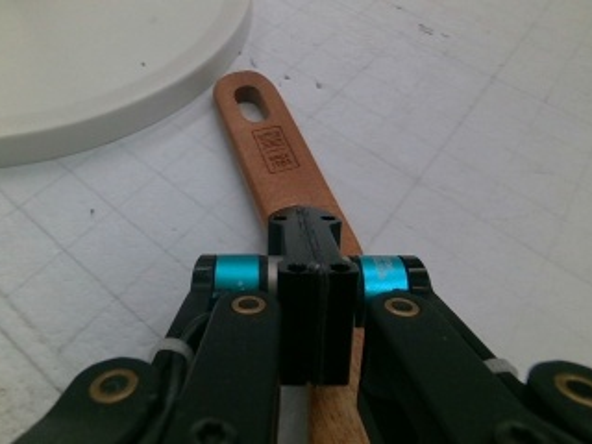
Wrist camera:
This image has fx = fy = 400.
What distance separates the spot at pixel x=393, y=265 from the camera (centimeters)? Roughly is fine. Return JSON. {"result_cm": 8}
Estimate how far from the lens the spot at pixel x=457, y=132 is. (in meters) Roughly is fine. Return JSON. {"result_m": 0.17}
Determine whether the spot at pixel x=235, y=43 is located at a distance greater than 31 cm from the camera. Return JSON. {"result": false}
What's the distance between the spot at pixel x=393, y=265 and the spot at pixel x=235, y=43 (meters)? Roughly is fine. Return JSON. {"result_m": 0.13}
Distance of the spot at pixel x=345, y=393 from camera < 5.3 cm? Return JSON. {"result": false}
